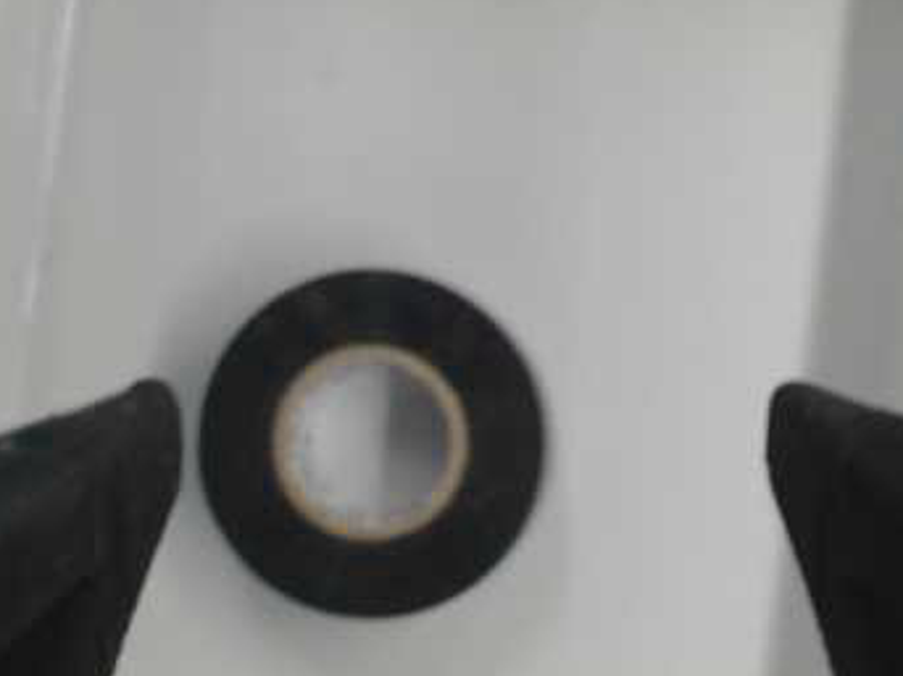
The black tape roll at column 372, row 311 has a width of 6.5 cm.
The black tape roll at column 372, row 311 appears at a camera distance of 31.5 cm.
